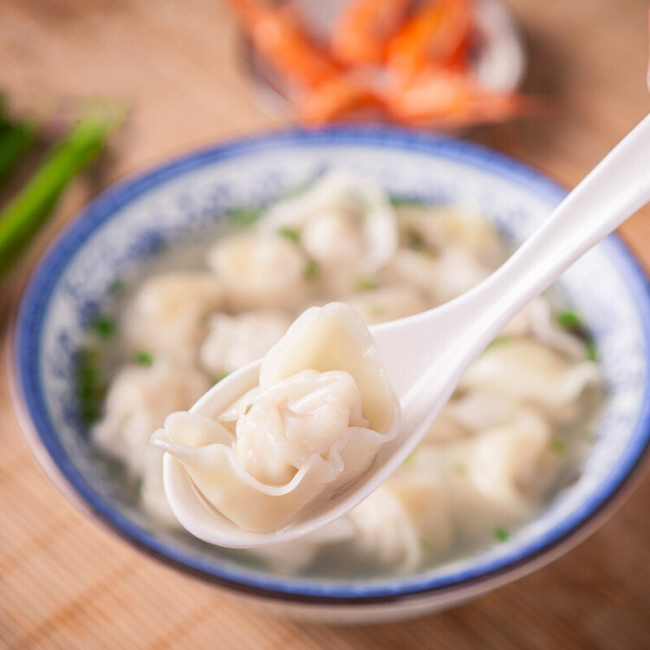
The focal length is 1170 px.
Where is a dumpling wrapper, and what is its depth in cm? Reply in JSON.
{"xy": [330, 458], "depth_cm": 21.9}
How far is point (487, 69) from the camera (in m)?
0.40
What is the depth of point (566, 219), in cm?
23.3
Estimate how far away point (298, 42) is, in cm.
40.5
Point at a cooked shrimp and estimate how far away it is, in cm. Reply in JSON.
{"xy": [453, 100], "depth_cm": 38.3}
